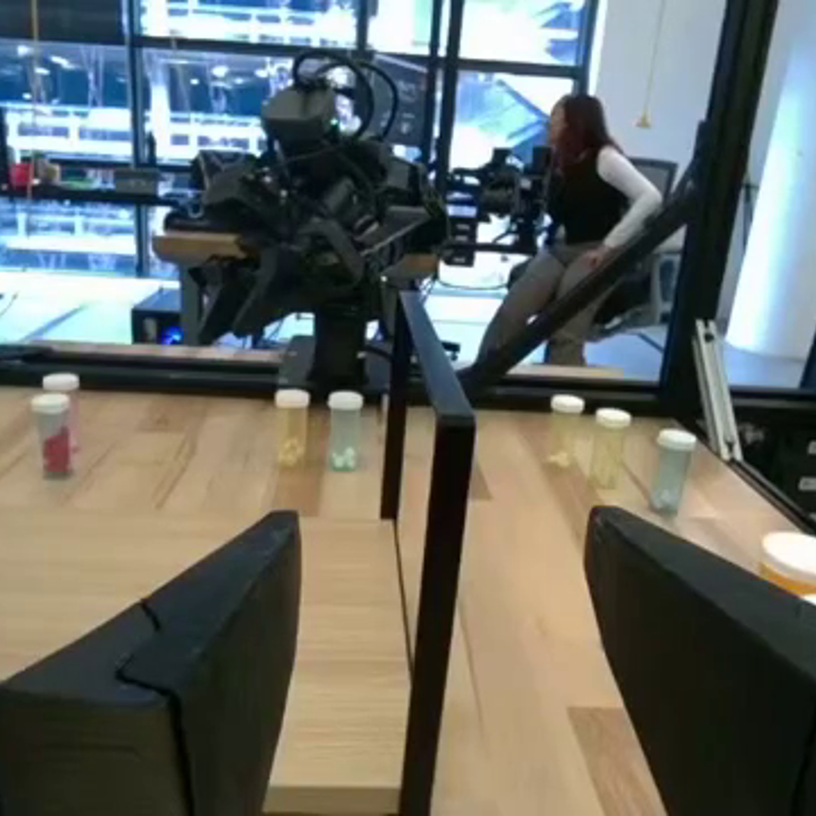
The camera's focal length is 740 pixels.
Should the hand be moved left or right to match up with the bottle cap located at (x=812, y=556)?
Right.
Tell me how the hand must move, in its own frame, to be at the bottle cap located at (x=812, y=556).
0.215 m to the right / 0.142 m down / 0.234 m forward.
